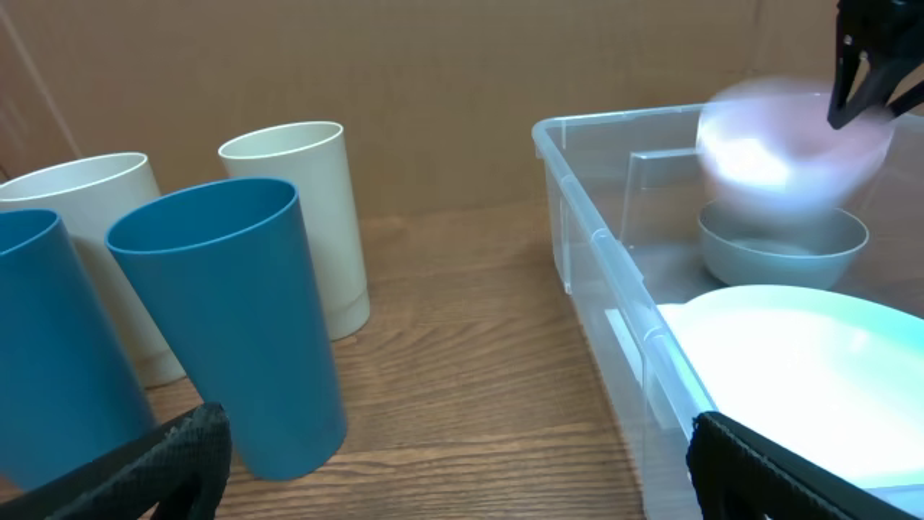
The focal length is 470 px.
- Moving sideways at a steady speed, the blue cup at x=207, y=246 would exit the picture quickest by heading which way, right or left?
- Left
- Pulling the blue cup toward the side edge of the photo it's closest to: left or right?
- Left
